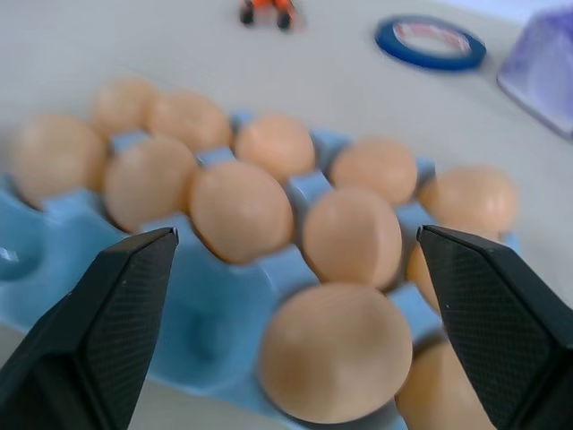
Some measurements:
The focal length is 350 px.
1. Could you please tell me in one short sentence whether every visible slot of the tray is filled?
No, some of the slots are empty.
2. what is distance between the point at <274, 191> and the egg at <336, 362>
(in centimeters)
9 cm
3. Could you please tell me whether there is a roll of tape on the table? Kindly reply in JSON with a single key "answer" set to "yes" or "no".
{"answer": "yes"}
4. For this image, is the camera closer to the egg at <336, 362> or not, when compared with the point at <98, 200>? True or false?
True
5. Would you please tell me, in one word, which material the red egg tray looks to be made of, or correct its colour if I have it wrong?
Blue
